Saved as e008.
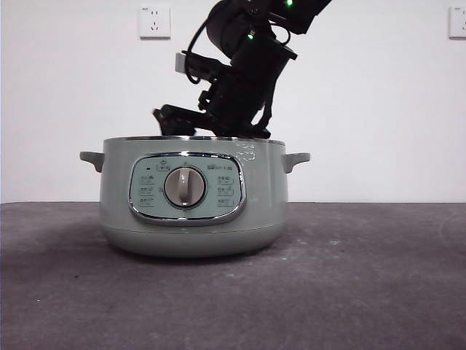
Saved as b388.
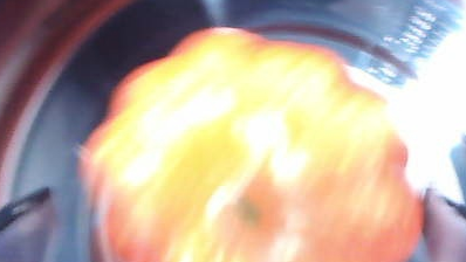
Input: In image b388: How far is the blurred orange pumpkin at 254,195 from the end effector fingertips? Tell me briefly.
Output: About 2.2 cm.
